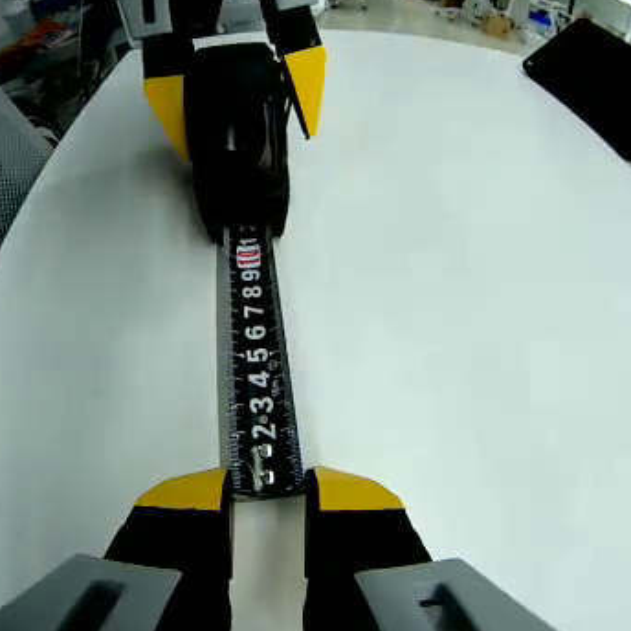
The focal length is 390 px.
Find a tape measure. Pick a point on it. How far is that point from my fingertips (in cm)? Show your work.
Where the fingertips would meet: at (281, 455), depth ≈ 12.5 cm
Tape measure: at (252, 340), depth ≈ 15.1 cm
Ahead = object depth - fingertip depth = 15.1 - 12.5 = 2.6 cm
Right of the fingertips ≈ -1.1 cm
Down from the fingertips ≈ -3.7 cm
Total distance = √(ahead² + right² + down²) = √(2.6² + (-1.1)² + (-3.7)²) = 4.7 cm
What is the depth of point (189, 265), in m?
0.195
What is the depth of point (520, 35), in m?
2.826
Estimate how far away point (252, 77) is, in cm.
16.0
